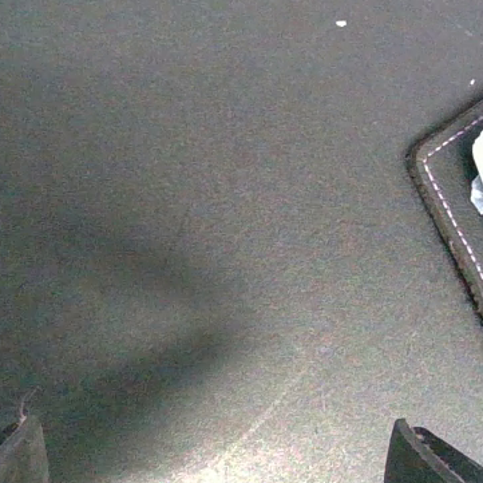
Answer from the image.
Question: For the fingertips to meet the black cover at (443, 167), what sideways, vertical and forward/back shift is required?
Answer: Right: 63 millimeters / up: 34 millimeters / forward: 74 millimeters

